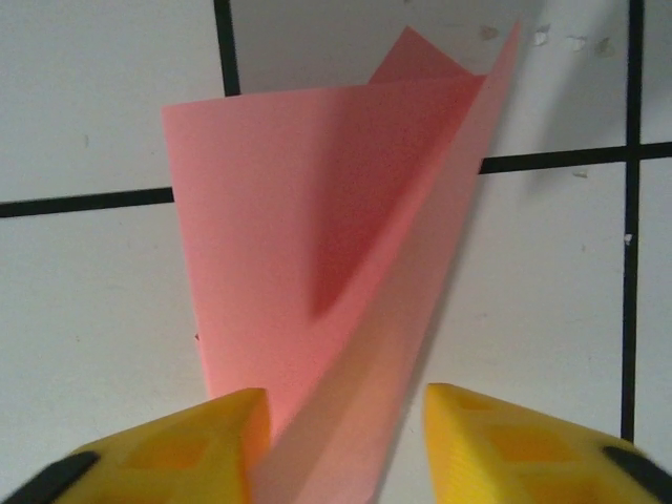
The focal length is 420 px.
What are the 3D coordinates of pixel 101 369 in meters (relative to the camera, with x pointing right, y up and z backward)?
(-0.063, -0.030, -0.111)

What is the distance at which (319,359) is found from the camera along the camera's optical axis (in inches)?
4.30

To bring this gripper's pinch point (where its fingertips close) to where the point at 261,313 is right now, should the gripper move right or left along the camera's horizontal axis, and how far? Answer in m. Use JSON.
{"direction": "left", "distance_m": 0.021}

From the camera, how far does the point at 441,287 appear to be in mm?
110

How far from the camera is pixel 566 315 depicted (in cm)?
11.2

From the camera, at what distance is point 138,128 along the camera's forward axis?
4.01 inches

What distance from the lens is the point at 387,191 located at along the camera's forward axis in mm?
102

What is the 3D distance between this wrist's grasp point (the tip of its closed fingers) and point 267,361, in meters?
0.027

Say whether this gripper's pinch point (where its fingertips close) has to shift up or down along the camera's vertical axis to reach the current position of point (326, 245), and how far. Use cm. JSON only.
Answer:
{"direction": "up", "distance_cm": 3.7}

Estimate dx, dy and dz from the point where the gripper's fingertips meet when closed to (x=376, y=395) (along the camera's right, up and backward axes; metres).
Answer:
(0.009, -0.003, -0.020)

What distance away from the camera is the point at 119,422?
114 millimetres

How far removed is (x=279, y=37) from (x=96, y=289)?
0.260 feet

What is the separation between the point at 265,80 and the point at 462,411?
0.086 meters

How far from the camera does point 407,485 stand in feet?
0.391

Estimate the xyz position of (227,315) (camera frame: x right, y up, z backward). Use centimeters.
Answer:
(-2.8, -1.5, -10.9)

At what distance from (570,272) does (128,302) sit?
118 millimetres

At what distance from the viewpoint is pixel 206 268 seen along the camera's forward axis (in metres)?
0.107

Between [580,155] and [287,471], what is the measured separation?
4.43 inches

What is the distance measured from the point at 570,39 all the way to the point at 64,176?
13.0 cm

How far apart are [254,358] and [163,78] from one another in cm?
7.4

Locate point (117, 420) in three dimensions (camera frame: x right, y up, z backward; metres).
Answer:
(-0.061, -0.045, -0.114)

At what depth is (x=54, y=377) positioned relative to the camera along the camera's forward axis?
0.111m
